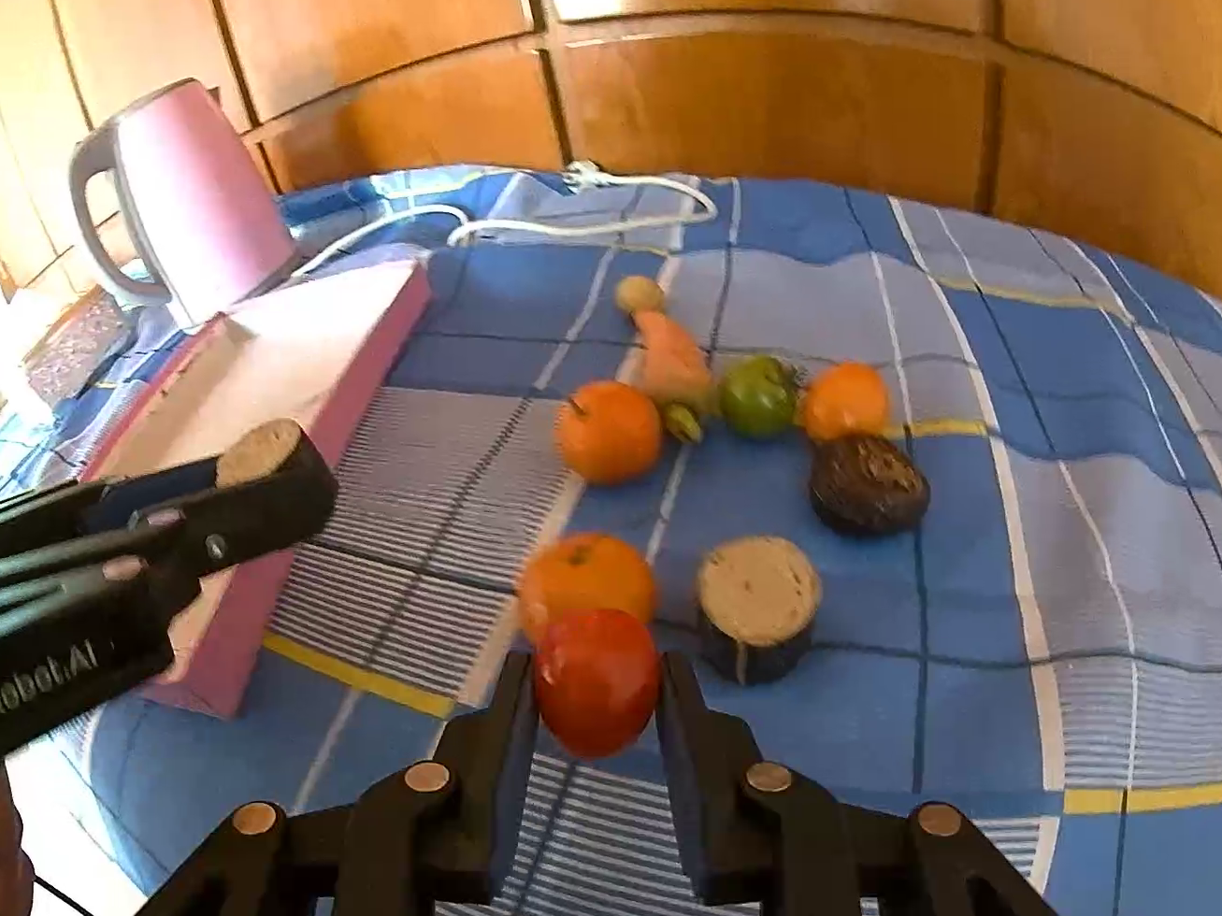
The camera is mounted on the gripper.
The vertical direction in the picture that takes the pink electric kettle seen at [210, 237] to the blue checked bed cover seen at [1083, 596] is down.
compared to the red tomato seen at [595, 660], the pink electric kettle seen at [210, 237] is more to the left in this shot.
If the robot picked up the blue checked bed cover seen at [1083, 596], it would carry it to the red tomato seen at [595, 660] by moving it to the left in the frame.
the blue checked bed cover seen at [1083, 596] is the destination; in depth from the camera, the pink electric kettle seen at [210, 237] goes closer
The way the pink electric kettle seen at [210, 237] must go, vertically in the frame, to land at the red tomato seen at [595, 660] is down.
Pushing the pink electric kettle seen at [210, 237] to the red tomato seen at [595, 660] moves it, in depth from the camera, closer
